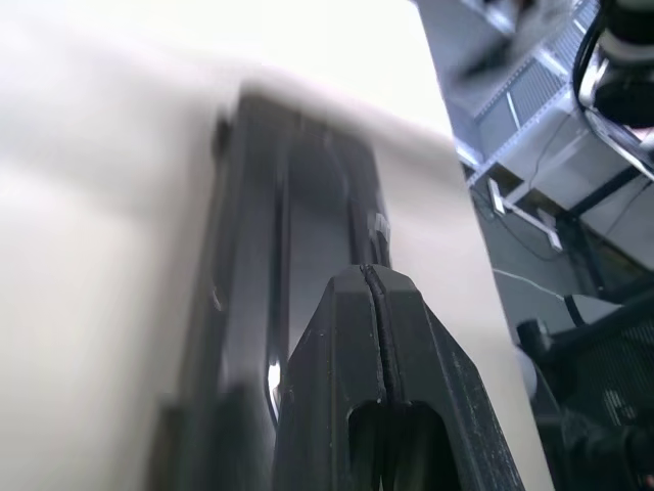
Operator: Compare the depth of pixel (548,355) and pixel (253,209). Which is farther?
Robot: Pixel (548,355) sits farther back.
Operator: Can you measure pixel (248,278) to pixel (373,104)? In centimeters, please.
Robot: Just about 23.1 cm.
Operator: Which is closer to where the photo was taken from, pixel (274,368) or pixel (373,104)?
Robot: Pixel (274,368) is closer to the camera.
